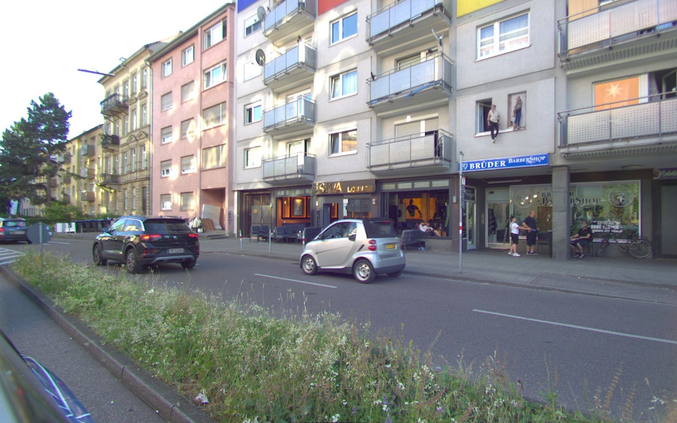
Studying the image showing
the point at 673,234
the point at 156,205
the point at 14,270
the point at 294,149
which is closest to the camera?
the point at 14,270

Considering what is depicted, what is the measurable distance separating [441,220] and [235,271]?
11148mm

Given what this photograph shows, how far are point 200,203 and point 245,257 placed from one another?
13.1 m

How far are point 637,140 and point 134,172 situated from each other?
3701cm

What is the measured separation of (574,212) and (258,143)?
1681cm

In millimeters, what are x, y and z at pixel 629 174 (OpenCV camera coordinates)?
(10593, -1248, 12593)

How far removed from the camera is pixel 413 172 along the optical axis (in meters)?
15.0

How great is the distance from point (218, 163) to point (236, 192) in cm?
274

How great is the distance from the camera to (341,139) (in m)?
17.9

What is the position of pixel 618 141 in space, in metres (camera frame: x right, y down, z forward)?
(8.10, -1.91, 9.98)

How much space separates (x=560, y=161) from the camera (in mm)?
11556

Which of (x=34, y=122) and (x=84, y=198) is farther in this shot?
(x=84, y=198)

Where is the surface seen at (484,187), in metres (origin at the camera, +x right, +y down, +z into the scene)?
(6.93, -1.02, 16.11)

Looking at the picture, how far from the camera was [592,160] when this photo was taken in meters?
11.0

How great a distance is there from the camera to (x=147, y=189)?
32449mm

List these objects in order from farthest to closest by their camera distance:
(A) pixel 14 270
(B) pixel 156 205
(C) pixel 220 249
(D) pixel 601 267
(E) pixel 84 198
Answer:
1. (E) pixel 84 198
2. (B) pixel 156 205
3. (C) pixel 220 249
4. (D) pixel 601 267
5. (A) pixel 14 270

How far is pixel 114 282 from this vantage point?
7.33m

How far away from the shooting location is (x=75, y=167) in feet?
159

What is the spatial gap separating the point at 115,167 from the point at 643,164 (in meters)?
44.2

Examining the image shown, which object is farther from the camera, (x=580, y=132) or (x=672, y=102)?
(x=580, y=132)

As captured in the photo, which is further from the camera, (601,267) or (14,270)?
(601,267)

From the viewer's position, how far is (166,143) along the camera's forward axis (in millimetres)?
30972

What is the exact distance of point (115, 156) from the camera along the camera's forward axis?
1534 inches
